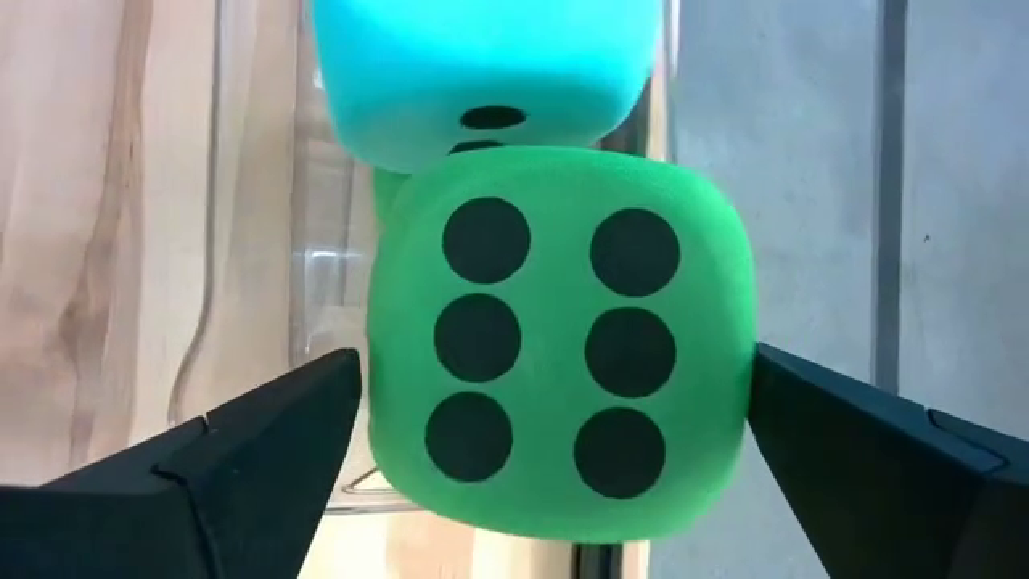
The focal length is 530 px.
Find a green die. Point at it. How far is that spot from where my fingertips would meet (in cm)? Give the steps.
Where the fingertips would meet: pixel (560, 378), depth ≈ 10.9 cm
Green die: pixel (563, 299), depth ≈ 10.1 cm
Forward = object depth - fingertip depth = 10.1 - 10.9 = -0.8 cm
Right of the fingertips ≈ 0.0 cm
Down from the fingertips ≈ -1.6 cm
Straight-line distance = √(forward² + right² + down²) = √((-0.8)² + 0.0² + (-1.6)²) = 1.8 cm
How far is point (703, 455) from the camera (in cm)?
10.1
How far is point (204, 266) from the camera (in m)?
0.24
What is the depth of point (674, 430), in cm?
10.0
